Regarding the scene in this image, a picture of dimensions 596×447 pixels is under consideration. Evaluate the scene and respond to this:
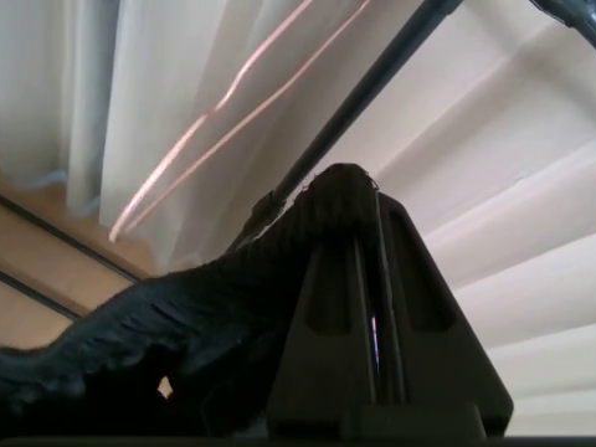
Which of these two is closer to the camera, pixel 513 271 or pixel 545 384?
pixel 513 271

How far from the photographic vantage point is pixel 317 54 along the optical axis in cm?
60.4

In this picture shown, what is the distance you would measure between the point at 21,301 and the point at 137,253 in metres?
0.30

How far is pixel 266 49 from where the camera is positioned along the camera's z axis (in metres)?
0.59

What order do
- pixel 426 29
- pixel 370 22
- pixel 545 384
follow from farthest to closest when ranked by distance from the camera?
pixel 545 384, pixel 370 22, pixel 426 29

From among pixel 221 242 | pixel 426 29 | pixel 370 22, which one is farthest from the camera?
pixel 221 242

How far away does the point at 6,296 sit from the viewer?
1.08 meters

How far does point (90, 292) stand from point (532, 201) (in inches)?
43.76

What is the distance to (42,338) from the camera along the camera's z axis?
107.3 cm

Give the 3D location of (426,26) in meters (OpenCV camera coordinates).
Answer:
(0.093, -0.141, 0.281)

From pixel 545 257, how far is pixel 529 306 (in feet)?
0.50

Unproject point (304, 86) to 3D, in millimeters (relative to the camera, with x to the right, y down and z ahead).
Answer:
(13, -223, 657)

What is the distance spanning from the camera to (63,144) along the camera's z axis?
1106 millimetres

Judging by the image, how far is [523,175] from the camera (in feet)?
1.74

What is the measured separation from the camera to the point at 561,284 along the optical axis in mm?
648

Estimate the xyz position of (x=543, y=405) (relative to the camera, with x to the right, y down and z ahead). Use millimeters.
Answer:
(624, 464, 967)

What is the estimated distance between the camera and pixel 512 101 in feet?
1.62

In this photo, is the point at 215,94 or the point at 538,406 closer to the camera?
the point at 215,94

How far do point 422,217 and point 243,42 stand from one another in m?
0.40

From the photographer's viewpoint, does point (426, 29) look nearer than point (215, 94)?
Yes

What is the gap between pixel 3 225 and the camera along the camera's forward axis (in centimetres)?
114.0

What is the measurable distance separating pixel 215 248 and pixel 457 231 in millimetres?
718

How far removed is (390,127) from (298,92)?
17.3cm
